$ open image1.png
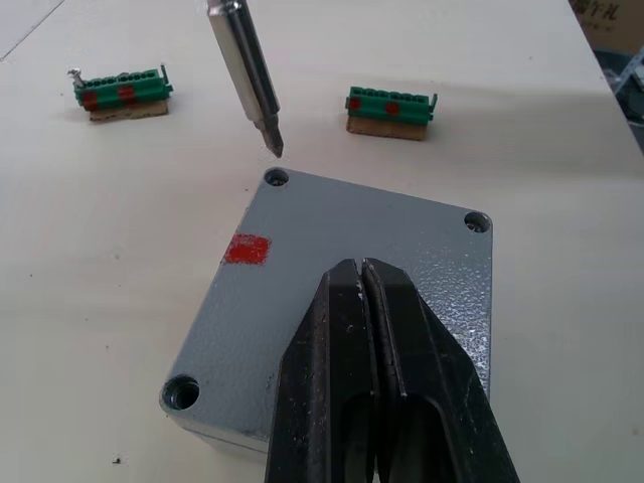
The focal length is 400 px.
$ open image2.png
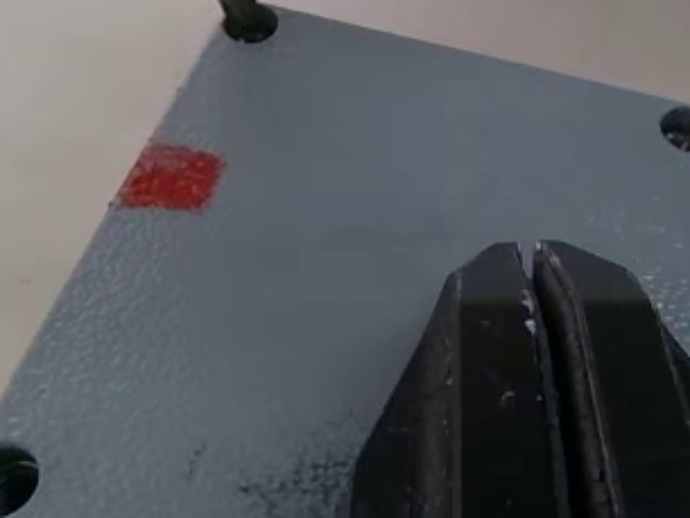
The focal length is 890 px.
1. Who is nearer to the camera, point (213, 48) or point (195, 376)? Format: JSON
{"estimate": "point (195, 376)"}
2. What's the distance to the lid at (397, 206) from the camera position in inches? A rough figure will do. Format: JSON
{"estimate_in": 4}
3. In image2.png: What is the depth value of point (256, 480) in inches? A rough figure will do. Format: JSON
{"estimate_in": 4}
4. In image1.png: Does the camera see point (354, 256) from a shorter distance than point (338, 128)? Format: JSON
{"estimate": true}
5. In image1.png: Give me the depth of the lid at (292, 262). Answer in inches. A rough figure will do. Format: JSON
{"estimate_in": 4}
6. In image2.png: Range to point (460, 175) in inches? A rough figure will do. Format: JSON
{"estimate_in": 4}
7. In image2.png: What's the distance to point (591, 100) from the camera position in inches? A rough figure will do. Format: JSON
{"estimate_in": 5}
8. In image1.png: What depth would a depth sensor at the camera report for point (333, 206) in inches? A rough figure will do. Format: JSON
{"estimate_in": 5}
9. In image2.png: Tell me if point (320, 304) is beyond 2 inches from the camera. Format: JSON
{"estimate": true}
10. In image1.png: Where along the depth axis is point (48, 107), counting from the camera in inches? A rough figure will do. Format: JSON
{"estimate_in": 9}
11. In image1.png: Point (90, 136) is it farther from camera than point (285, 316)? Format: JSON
{"estimate": true}
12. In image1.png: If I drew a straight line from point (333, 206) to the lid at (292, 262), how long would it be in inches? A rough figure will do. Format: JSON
{"estimate_in": 1}
